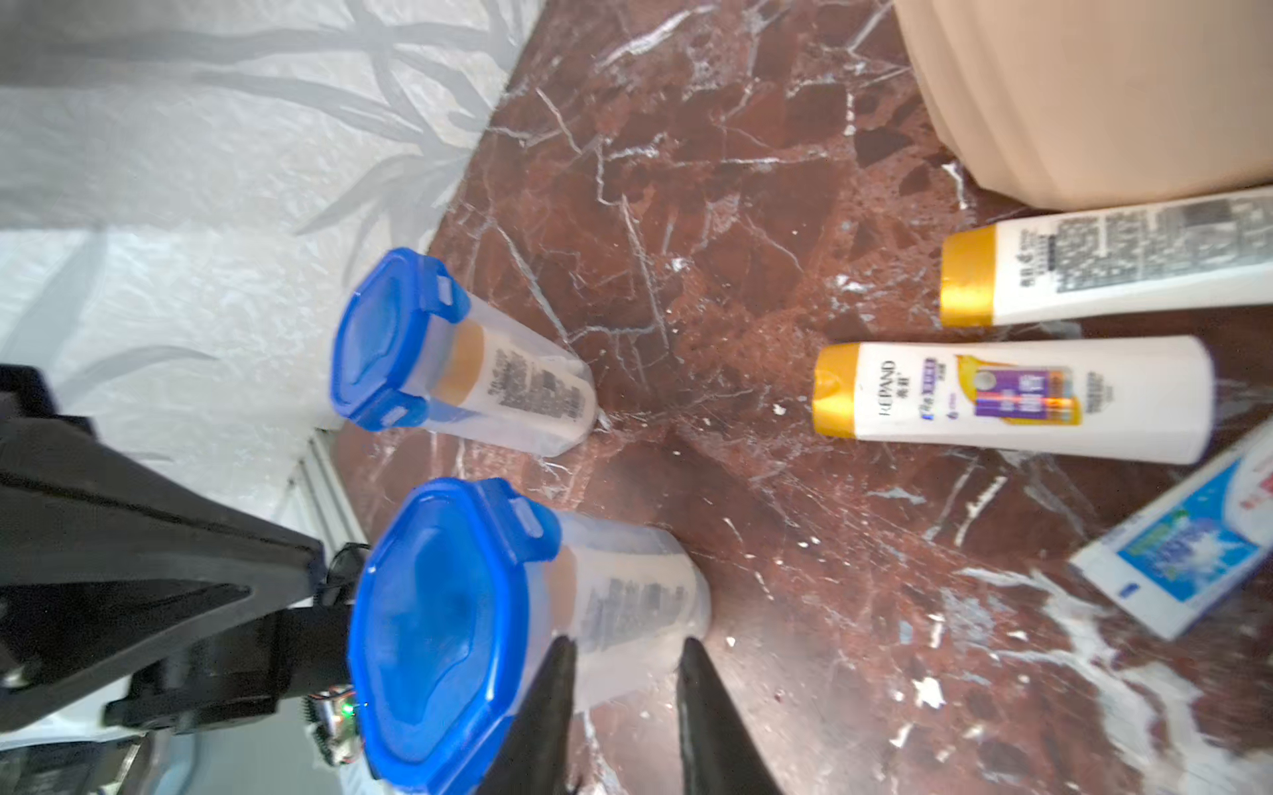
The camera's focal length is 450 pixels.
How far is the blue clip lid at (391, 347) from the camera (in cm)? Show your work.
Physical size ≈ 8.3 cm
Opposite edges: (361, 426), (427, 257)
Size in pixels = √((427 - 361)² + (426 - 257)²) = 181 px
Distance = focal length · physical size / size in pixels = 450 · 8.3 / 181 = 20.6 cm
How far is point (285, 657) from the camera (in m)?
0.34
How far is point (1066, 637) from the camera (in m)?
0.16
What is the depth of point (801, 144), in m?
0.28
